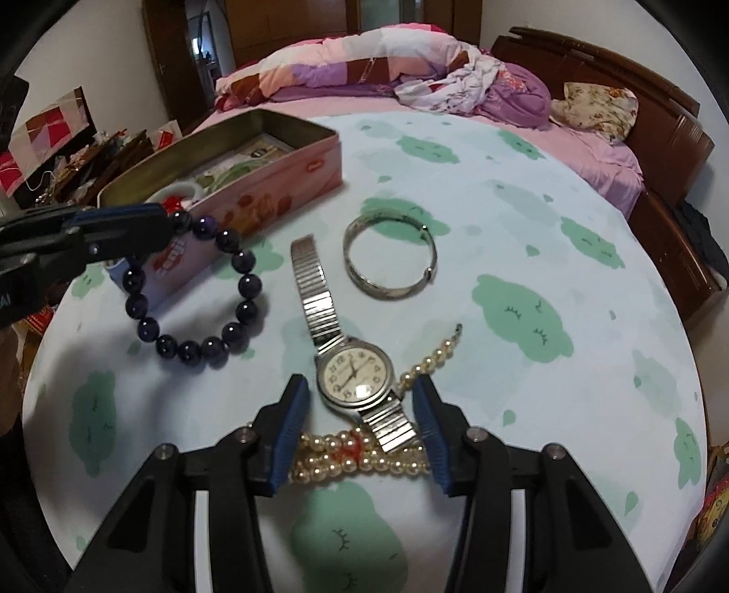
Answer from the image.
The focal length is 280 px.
measured depth of the spot at pixel (166,115) = 2.00m
the spot at pixel (495,327) camera range = 0.14m
the spot at pixel (480,233) distance from viewpoint = 0.18m
the spot at pixel (342,290)–the spot at pixel (215,419) distance = 0.10m
depth reading for the spot at pixel (342,290) = 0.16m
the spot at pixel (413,524) depth from viewpoint = 0.09m
